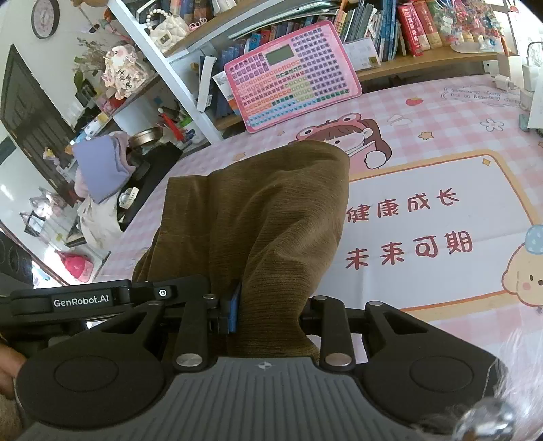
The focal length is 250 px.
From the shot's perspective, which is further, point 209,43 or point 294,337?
point 209,43

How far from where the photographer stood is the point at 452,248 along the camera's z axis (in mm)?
192

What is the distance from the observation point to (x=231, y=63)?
1.894ft

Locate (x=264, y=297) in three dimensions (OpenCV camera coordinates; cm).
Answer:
(0.1, 3.2, 11.2)

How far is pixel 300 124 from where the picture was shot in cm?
54.0

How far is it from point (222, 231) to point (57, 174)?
104.00 inches

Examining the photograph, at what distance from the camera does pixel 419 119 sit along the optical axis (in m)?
0.34

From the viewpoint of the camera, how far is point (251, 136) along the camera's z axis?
637mm

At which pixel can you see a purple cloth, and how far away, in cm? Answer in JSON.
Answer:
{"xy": [98, 166], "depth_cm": 70.0}

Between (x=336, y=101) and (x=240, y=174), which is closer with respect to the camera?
(x=240, y=174)

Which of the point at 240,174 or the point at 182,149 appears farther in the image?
the point at 182,149

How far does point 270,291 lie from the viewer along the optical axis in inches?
4.44

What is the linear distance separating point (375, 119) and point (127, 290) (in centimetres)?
46.5

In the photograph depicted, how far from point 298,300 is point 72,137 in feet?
6.34

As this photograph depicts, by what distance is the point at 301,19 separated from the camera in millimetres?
472

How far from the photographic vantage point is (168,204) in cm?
17.3

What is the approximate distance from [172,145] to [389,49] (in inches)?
30.54

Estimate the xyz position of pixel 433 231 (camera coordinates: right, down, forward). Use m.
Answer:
(0.173, 0.005, 0.215)

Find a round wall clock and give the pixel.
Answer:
(45, 17)

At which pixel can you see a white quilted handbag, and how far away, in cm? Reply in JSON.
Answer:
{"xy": [168, 28], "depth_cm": 50.2}
